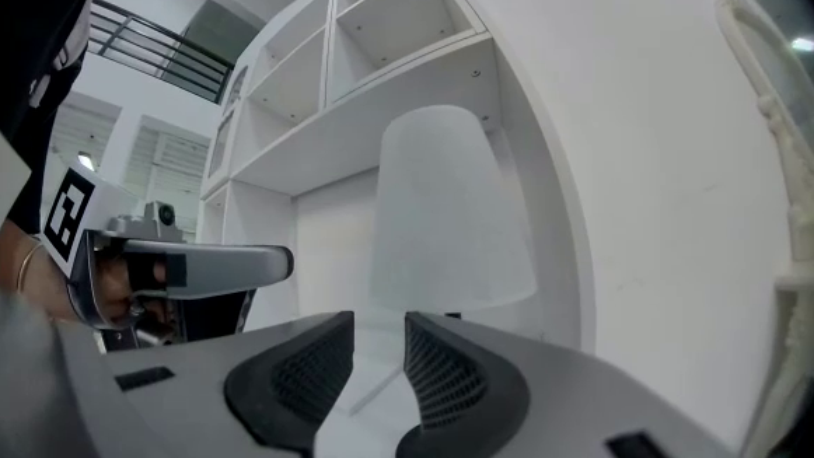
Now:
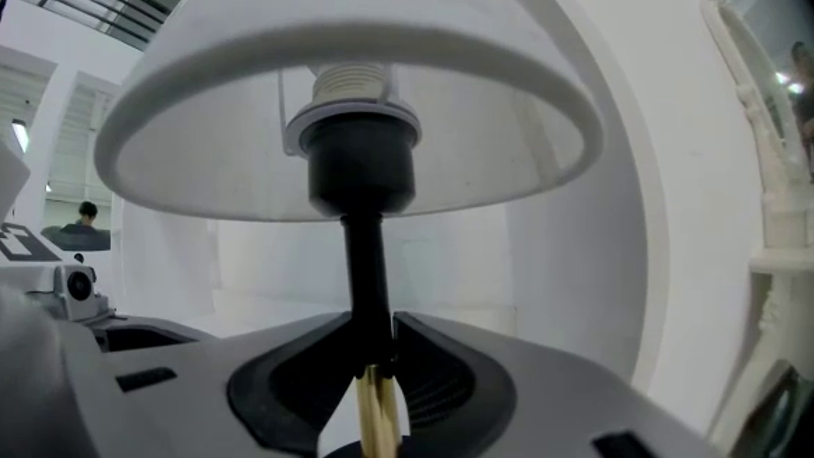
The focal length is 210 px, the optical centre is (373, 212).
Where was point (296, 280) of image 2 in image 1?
[370, 316]
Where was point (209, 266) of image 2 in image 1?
[289, 300]
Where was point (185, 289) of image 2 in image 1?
[270, 319]
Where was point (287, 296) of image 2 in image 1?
[362, 328]
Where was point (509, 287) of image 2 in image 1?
[537, 325]
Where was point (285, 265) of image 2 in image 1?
[360, 304]
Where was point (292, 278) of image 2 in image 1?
[366, 314]
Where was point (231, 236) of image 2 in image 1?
[311, 277]
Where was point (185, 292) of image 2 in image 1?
[270, 321]
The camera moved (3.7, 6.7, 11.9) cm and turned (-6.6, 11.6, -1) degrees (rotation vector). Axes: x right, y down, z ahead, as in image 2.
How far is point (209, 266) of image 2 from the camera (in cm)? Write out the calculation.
Match in image 1: (289, 300)
Lens distortion: too large to triangulate
Estimated depth ≈ 47.5 cm
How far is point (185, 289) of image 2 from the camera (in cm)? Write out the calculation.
Match in image 1: (270, 319)
Lens distortion: too large to triangulate
Estimated depth ≈ 40.7 cm
